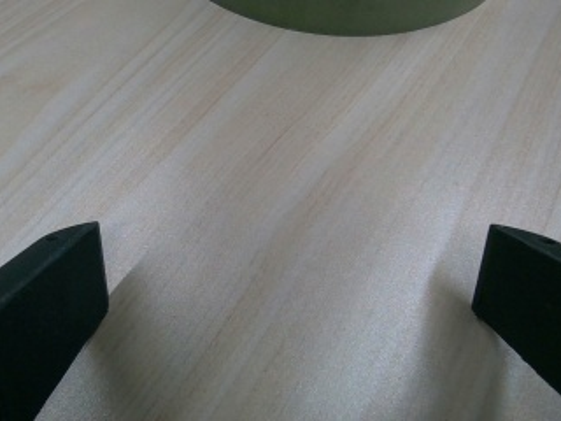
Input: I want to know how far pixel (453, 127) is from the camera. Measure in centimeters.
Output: It's 12.9 cm away.
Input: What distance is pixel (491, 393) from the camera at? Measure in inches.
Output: 3.7 in.
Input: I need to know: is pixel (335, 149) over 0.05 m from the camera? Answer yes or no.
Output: Yes.
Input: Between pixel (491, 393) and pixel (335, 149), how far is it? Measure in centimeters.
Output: Around 7.6 cm, point to point.
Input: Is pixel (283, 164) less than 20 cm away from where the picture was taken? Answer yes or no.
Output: Yes.
